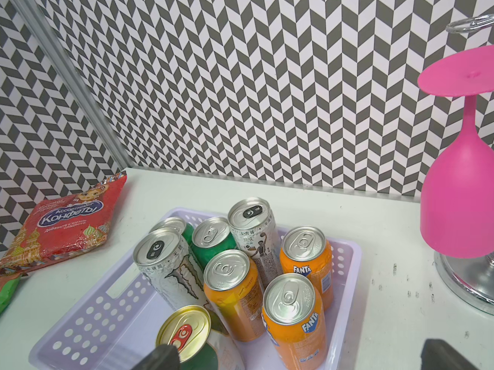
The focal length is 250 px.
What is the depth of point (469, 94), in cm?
17.6
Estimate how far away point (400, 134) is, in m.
0.459
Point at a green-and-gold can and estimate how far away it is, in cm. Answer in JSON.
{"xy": [211, 359], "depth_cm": 24.7}
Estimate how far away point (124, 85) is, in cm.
61.5
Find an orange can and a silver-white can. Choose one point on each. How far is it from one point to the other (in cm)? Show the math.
Orange can: pixel (294, 320), depth ≈ 24.1 cm
Silver-white can: pixel (251, 220), depth ≈ 30.3 cm
Offset in the image plane ≈ 9.9 cm
Depth offset = 30.3 - 24.1 = 6.2 cm
Distance = √(offset in the image plane² + depth offset²) = √(9.9² + 6.2²) = 11.7 cm
